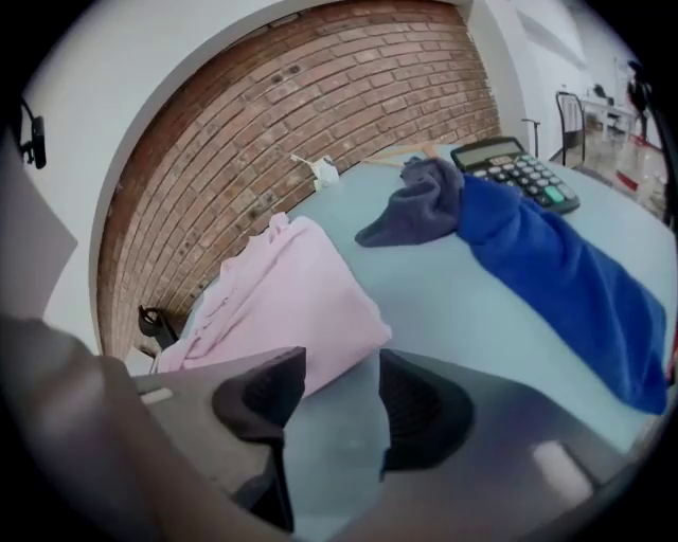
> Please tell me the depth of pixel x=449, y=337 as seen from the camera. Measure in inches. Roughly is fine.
4
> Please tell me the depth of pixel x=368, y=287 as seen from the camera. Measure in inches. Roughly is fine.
6
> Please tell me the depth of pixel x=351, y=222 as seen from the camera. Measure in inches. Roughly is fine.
11
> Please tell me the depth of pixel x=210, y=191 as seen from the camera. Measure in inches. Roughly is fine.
19
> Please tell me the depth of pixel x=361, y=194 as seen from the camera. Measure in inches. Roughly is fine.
13
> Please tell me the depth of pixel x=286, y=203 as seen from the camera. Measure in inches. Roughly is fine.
24
